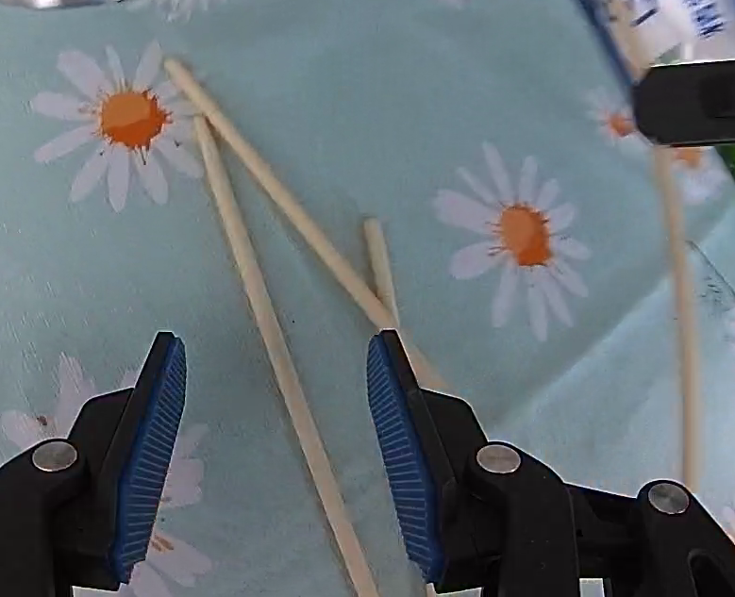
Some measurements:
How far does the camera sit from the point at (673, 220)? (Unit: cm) Approximately 23.6 cm
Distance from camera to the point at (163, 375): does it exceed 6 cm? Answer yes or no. Yes
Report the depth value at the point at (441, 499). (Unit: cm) Approximately 8.0 cm
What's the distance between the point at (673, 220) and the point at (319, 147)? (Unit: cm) Approximately 16.7 cm
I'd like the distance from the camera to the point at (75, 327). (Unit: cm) Approximately 13.1 cm
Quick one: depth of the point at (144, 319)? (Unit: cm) Approximately 13.9 cm
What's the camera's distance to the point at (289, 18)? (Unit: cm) Approximately 18.2 cm
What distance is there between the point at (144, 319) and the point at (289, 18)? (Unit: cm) Approximately 11.4 cm
